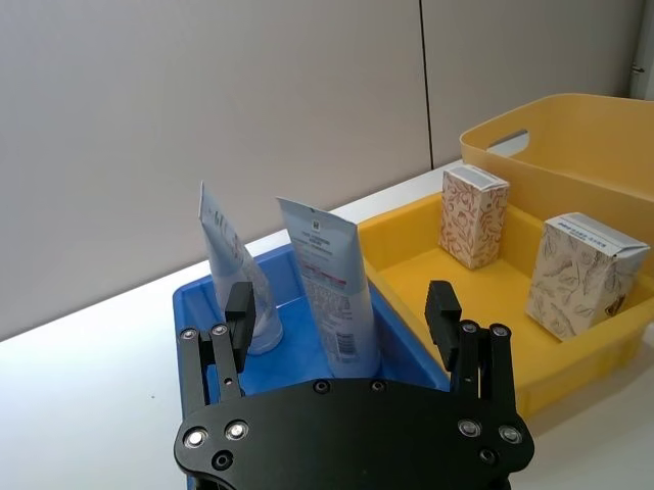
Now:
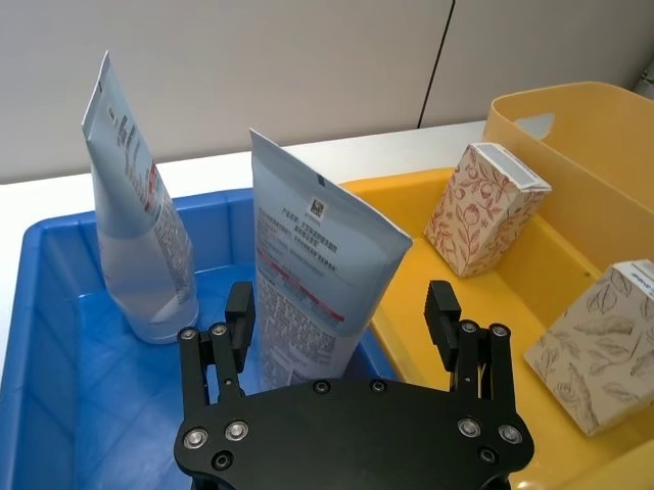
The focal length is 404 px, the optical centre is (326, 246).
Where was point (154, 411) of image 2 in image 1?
[264, 390]
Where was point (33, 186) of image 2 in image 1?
[169, 278]
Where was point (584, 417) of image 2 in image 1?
[571, 338]
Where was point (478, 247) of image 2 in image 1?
[473, 241]
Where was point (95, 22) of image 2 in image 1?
[191, 168]
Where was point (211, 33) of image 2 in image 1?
[258, 152]
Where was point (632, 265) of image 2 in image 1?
[559, 218]
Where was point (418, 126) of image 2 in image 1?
[432, 167]
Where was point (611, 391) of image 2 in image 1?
[579, 312]
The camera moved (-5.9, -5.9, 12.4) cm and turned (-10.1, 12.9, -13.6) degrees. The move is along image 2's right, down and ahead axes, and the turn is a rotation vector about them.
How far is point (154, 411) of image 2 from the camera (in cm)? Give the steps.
Same point in image 1: (264, 390)
Lens distortion: small
With the camera's turn undone = (264, 390) rotated by (10.1, -12.9, 13.6) degrees = (146, 292)
Parallax in y = 292 − 411 = -119 px
Pixels from centre = 292 − 246 = 46 px
Depth = (focal length × move down − pixels from centre × move ahead) ÷ parallax = (404 × (-5.9) − 46 × 12.4) ÷ (-119) = (-2383.6 − 570.4) ÷ (-119) = -2954 ÷ (-119) = 24.8 cm
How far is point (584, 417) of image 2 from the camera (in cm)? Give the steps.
Same point in image 1: (571, 338)
Lens distortion: small
With the camera's turn undone = (571, 338) rotated by (10.1, -12.9, 13.6) degrees = (439, 298)
Parallax in x = 439 − 584 = -145 px
Pixels from centre = 439 − 326 = 113 px
Depth = (focal length × move right − pixels from centre × move ahead) ÷ parallax = (404 × (-5.9) − 113 × 12.4) ÷ (-145) = (-2383.6 − 1401.2) ÷ (-145) = -3784.8 ÷ (-145) = 26.1 cm
